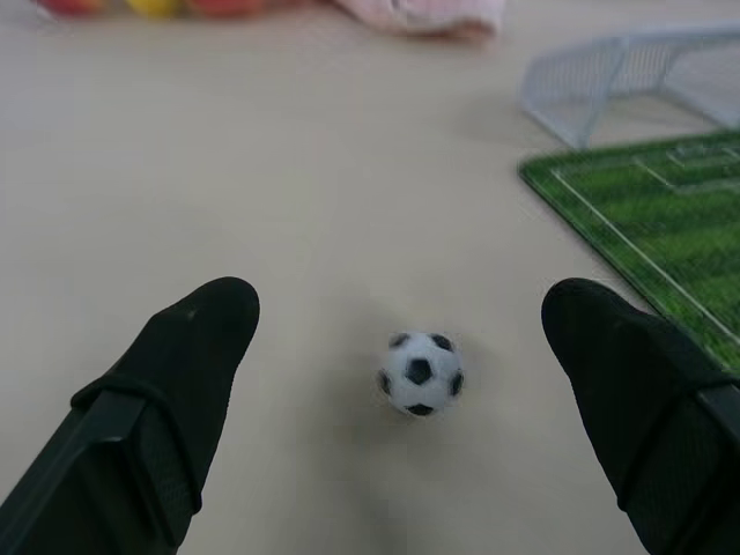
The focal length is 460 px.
Q1. For a two-finger grasp, how wide is the soccer ball?
A1. About 2.0 cm.

Q2. What's the depth of the soccer ball in this frame?
A2. Roughly 10.6 cm.

